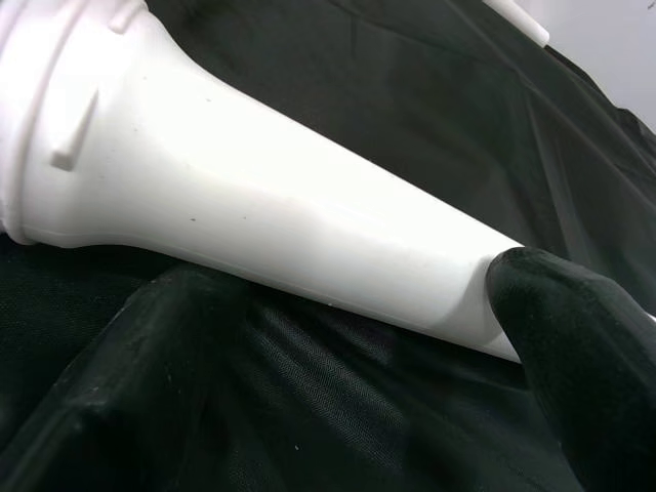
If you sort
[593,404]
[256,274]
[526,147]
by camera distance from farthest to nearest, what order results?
[526,147], [256,274], [593,404]

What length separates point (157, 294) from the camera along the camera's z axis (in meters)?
0.069

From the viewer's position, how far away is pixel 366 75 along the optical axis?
20.5cm

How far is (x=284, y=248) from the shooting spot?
8.2cm

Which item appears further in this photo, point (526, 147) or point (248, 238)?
point (526, 147)

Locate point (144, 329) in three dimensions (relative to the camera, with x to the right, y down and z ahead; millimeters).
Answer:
(-28, 13, 62)

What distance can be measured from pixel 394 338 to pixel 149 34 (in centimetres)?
8.7

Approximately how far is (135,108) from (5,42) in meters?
0.018

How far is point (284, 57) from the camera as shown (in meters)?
0.173

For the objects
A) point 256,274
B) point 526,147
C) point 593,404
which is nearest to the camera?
point 593,404

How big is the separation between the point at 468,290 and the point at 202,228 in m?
0.062

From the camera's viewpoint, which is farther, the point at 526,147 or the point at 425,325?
the point at 526,147

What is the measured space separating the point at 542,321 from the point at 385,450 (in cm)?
4.9

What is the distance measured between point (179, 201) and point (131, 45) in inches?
1.02

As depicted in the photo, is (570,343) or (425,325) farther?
(425,325)

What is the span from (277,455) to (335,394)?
18 millimetres

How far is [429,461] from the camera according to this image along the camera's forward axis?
10.0 cm

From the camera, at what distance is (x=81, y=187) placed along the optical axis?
66 mm

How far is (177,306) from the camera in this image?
0.226 feet

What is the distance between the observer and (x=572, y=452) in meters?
0.066

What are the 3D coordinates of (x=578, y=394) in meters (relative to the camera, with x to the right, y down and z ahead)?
(0.039, 0.023, 0.064)

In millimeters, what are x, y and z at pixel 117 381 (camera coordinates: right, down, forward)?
(-29, 19, 56)

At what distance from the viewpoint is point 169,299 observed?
6.9 centimetres
